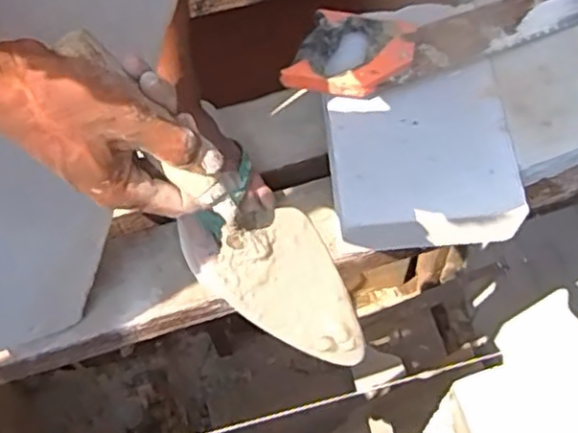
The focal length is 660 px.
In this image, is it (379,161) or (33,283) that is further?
(379,161)

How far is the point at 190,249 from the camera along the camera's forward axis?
2.440 feet

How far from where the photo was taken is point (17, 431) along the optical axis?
2.266 m

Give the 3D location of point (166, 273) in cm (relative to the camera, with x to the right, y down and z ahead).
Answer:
(-13.9, 6.5, 75.1)

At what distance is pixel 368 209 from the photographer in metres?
0.701

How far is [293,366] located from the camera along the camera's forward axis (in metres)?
2.650

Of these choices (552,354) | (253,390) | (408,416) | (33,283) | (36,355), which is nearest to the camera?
(33,283)

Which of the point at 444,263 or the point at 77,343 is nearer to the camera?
the point at 77,343

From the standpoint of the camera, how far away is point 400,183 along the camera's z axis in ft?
2.363

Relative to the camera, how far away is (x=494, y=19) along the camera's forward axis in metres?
0.797

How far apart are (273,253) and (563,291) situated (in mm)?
1461

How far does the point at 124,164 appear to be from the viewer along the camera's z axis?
0.390 m

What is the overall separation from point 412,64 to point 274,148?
8.22 inches

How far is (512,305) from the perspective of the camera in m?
2.046

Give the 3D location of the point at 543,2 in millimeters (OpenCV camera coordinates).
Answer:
(313, -264, 813)

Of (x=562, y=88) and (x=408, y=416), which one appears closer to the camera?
(x=562, y=88)

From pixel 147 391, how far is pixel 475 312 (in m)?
1.183

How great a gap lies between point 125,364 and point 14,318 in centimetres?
203.3

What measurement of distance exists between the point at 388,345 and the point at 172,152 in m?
2.281

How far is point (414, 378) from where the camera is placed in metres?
2.468

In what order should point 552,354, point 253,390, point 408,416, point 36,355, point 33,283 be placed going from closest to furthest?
point 33,283 < point 36,355 < point 552,354 < point 408,416 < point 253,390

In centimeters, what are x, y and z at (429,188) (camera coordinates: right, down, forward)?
(15.2, -3.1, 71.3)

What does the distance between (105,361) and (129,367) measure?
0.328 feet
